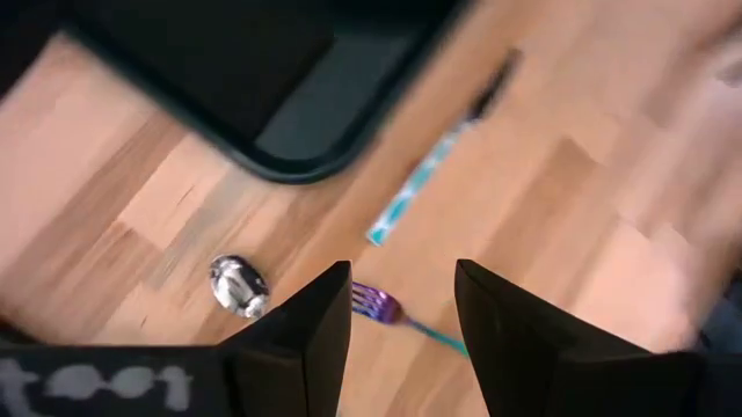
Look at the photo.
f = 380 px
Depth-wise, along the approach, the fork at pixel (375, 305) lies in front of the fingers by 18.3 centimetres.
